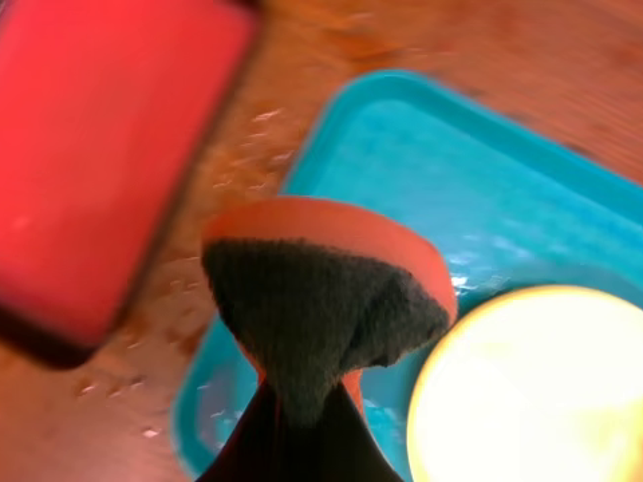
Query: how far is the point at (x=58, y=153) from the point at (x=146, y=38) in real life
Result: Approximately 98 mm.
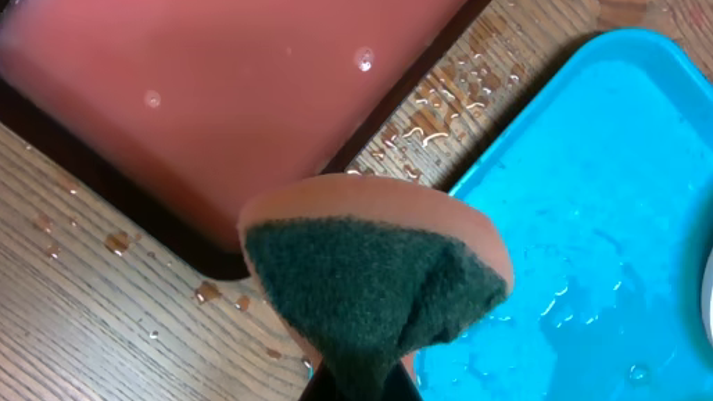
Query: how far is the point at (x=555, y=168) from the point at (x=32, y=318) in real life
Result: Approximately 319 mm.
